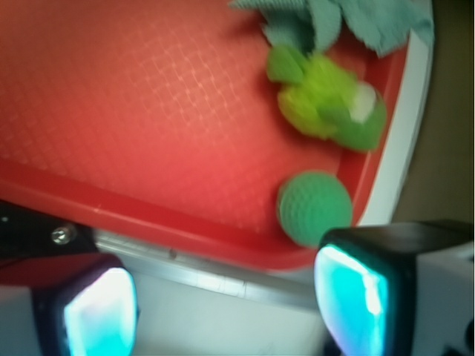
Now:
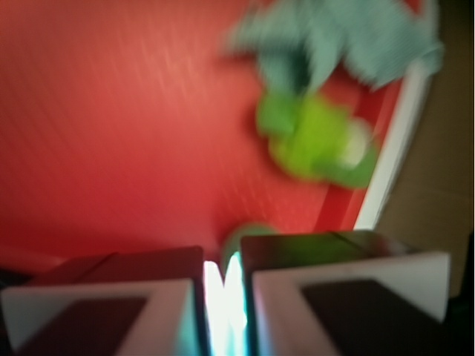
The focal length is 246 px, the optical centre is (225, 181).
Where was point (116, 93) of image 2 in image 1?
[140, 58]
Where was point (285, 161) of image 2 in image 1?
[294, 113]
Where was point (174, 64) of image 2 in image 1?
[191, 34]
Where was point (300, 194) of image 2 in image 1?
[313, 161]
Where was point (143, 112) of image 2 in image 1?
[163, 75]
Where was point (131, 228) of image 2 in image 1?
[149, 186]
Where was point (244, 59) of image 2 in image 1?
[254, 31]
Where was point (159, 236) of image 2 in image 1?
[175, 196]
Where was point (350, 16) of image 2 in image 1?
out of view
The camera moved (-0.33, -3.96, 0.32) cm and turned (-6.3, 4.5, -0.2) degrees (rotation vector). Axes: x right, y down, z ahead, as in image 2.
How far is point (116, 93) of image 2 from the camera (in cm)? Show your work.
Same point in image 1: (140, 58)
Lens distortion: small
Corrected for the turn = (140, 58) rotated by (6.3, -4.5, 0.2) degrees = (112, 17)
Disparity in y = 17 − 93 = -76 px
Pixels from centre = 17 − 181 = -164 px
Depth = (focal length × move down − pixels from centre × move ahead) ÷ disparity = (246 × (-3.96) − (-164) × 0.32) ÷ (-76) = (-974.16 − (-52.48)) ÷ (-76) = -921.68 ÷ (-76) = 12.1 cm
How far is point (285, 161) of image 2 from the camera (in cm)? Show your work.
Same point in image 1: (294, 113)
Lens distortion: small
Corrected for the turn = (294, 113) rotated by (6.3, -4.5, 0.2) degrees = (276, 85)
Disparity in y = 85 − 161 = -76 px
Pixels from centre = 85 − 181 = -96 px
Depth = (focal length × move down − pixels from centre × move ahead) ÷ disparity = (246 × (-3.96) − (-96) × 0.32) ÷ (-76) = (-974.16 − (-30.72)) ÷ (-76) = -943.44 ÷ (-76) = 12.4 cm
